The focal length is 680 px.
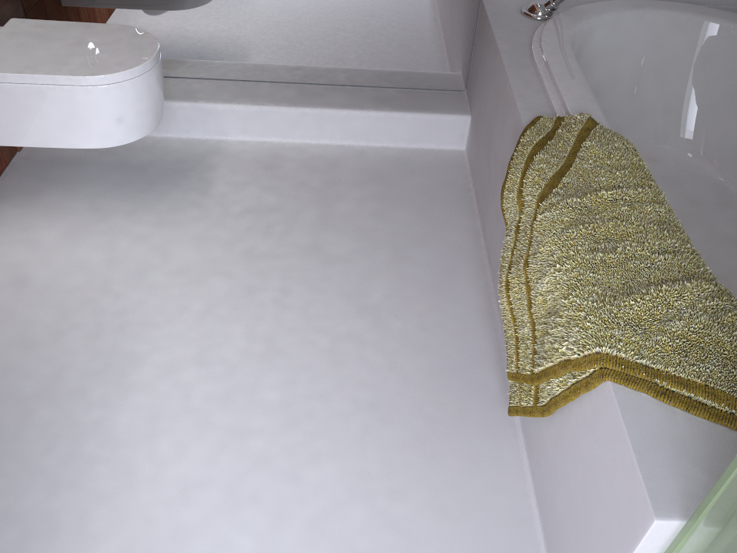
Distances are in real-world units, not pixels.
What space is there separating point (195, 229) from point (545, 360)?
1.13m

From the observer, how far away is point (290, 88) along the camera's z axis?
231 centimetres

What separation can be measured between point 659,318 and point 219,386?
0.94 m

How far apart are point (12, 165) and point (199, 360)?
1040 millimetres

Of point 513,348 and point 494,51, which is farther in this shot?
point 494,51

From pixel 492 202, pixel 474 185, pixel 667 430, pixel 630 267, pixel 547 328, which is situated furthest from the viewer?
pixel 474 185

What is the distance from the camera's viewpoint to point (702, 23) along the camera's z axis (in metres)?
2.04

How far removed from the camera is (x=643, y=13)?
2.05 m

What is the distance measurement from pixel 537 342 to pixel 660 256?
0.90ft

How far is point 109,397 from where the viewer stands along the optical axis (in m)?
1.49

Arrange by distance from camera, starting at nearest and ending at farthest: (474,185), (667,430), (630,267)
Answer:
(667,430)
(630,267)
(474,185)

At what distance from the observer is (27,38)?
1793 mm

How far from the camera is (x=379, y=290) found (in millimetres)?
1788

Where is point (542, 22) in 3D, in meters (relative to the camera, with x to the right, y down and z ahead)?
(0.51, -0.75, 2.02)

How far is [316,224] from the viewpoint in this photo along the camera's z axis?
1981 mm

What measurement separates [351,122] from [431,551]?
143 cm

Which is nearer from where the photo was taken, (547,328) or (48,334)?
(547,328)

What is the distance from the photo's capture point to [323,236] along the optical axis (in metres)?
1.94

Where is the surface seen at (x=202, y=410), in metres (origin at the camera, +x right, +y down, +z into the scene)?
(-0.36, 0.29, 1.48)

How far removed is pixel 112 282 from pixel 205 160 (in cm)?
60

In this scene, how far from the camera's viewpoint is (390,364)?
160cm

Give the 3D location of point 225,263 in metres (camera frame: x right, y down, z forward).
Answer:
(-0.39, -0.04, 1.84)

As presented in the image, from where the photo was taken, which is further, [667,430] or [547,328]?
[547,328]
